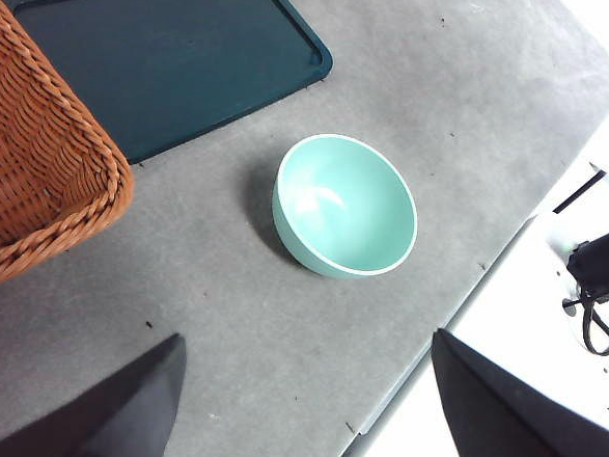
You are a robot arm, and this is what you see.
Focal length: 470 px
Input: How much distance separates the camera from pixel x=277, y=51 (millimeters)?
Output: 471 millimeters
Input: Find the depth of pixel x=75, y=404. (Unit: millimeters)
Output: 87 millimeters
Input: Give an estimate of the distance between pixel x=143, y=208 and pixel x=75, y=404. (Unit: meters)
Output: 0.275 meters
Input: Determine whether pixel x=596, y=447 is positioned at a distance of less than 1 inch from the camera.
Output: No
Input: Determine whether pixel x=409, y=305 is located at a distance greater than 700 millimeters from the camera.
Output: No
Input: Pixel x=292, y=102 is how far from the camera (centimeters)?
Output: 45.6 centimeters
